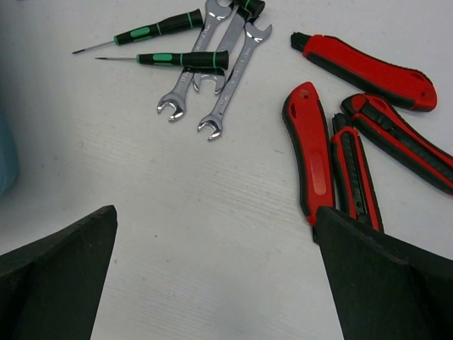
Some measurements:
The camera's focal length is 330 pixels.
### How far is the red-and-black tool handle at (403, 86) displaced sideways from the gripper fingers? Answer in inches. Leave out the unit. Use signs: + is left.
-7.4

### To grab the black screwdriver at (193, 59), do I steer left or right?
left

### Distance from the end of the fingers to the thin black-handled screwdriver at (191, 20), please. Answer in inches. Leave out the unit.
10.7

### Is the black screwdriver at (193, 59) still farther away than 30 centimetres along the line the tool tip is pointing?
No.

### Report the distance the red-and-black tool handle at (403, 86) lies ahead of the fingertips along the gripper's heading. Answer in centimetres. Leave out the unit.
19.3

